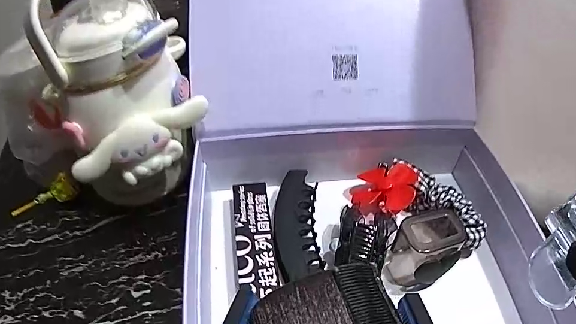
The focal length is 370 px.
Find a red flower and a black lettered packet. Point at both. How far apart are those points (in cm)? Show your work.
Red flower: pixel (386, 186), depth ≈ 26.5 cm
Black lettered packet: pixel (254, 243), depth ≈ 23.7 cm
Difference in the image plane ≈ 9.8 cm
Depth difference = 26.5 - 23.7 = 2.8 cm
Straight-line distance = √(difference in the image plane² + depth difference²) = √(9.8² + 2.8²) = 10.2 cm
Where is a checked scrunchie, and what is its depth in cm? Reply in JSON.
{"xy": [452, 194], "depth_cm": 26.0}
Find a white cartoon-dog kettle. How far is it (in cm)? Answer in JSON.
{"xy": [117, 87], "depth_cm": 19.1}
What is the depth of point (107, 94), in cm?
19.0
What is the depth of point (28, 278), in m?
0.22
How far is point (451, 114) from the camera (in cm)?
27.6
